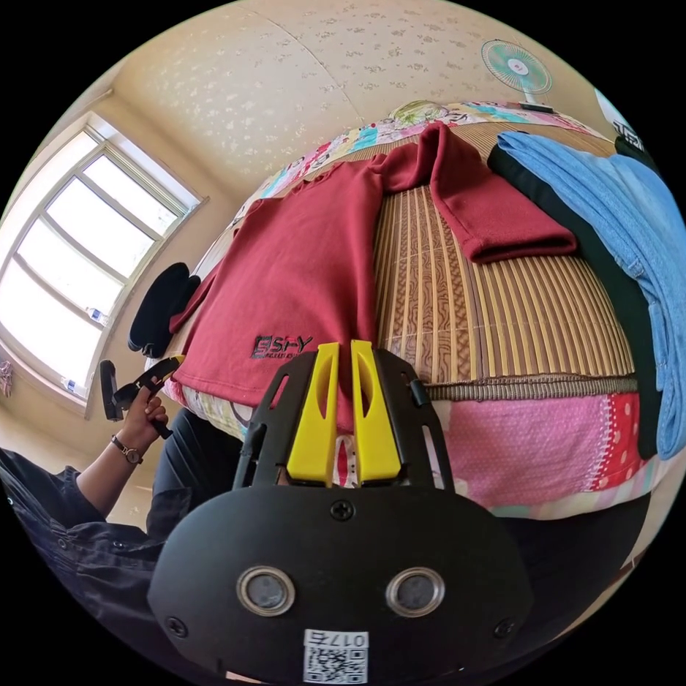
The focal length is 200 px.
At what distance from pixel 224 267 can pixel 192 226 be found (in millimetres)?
1628

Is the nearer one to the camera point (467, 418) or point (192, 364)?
point (467, 418)

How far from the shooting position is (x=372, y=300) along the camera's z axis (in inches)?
8.65

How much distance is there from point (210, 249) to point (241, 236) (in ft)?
2.83

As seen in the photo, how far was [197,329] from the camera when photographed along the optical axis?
48.0cm

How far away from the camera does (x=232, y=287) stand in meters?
0.45

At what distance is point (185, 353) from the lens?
1.510 feet

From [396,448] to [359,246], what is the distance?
0.875 feet

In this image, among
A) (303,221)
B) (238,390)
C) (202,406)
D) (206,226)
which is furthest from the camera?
(206,226)

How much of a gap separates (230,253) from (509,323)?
69.3 centimetres

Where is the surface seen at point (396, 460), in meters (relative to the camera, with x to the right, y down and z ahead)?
(0.018, 0.040, 0.061)

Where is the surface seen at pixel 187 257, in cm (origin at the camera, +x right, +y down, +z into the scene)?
(-138.0, -78.1, 142.1)

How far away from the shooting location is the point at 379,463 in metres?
0.06

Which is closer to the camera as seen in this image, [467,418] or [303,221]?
[467,418]

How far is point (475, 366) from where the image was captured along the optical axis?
0.14 metres

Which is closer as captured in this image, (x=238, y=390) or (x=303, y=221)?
(x=238, y=390)

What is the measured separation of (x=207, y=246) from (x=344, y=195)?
1.81 meters

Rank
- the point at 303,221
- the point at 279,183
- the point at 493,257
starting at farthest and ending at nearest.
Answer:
the point at 279,183, the point at 303,221, the point at 493,257

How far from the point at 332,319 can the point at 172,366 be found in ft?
1.54

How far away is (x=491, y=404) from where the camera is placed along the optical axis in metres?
0.12

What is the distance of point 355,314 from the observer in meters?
0.22

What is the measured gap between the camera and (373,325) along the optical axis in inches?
7.98

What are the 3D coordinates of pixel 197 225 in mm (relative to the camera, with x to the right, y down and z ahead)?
(-1372, -1126, 1459)
